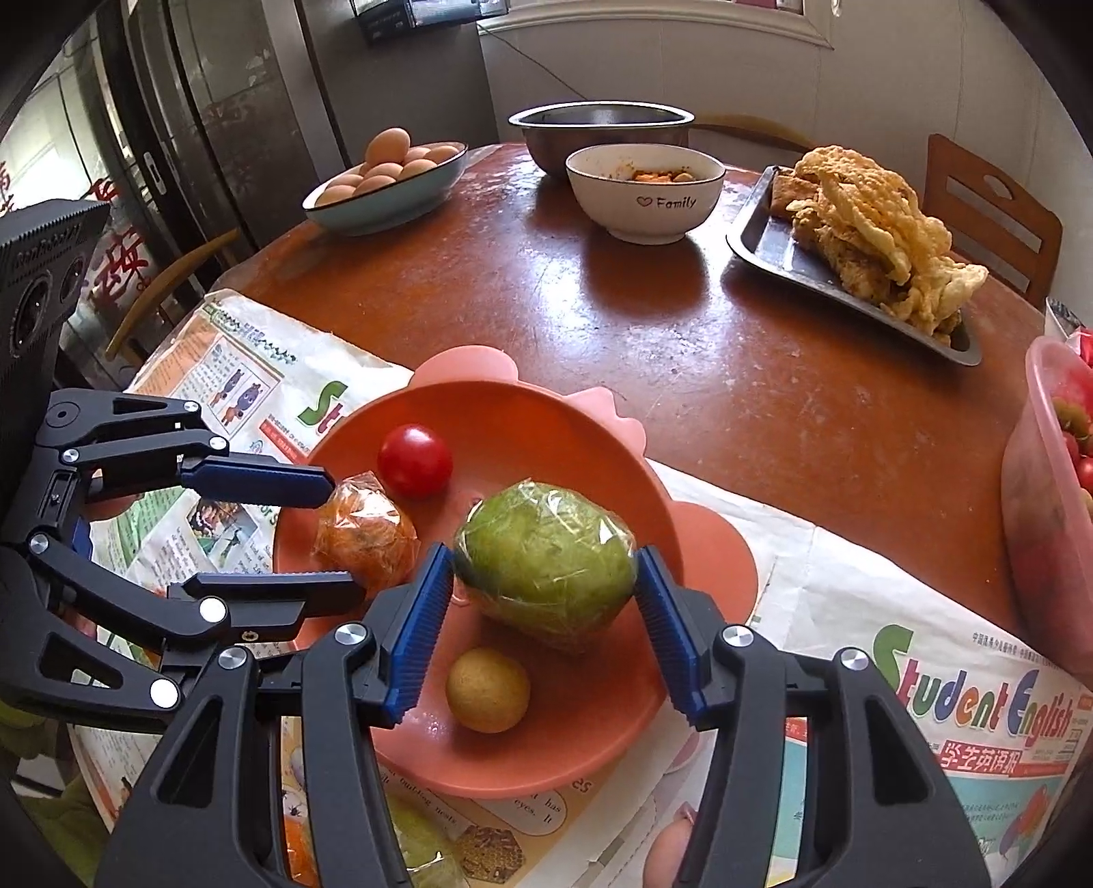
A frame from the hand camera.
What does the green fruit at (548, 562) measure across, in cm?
My estimate is 4.8 centimeters.
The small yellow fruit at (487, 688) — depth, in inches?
It's roughly 4.0 inches from the lens.
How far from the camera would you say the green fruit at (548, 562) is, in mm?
Its depth is about 101 millimeters.
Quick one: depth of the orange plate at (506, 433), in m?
0.166 meters or so.
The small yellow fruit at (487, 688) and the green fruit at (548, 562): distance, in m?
~0.042 meters
